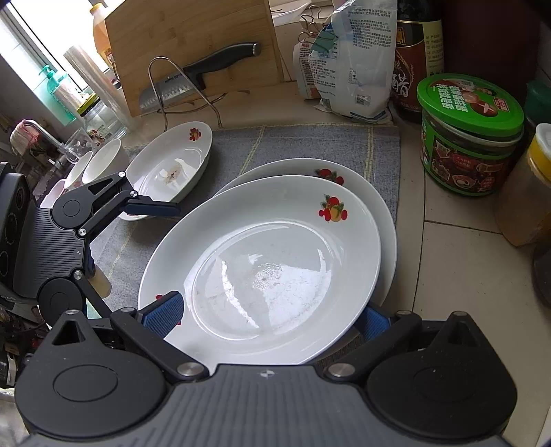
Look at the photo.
camera-to-point column 208, row 40 distance:
274 millimetres
point column 183, row 80 distance to camera:
325 millimetres
extra depth of point column 142, row 263 over point column 378, row 344:
222 millimetres
dist point column 378, row 344 to point column 160, row 98:
465 millimetres
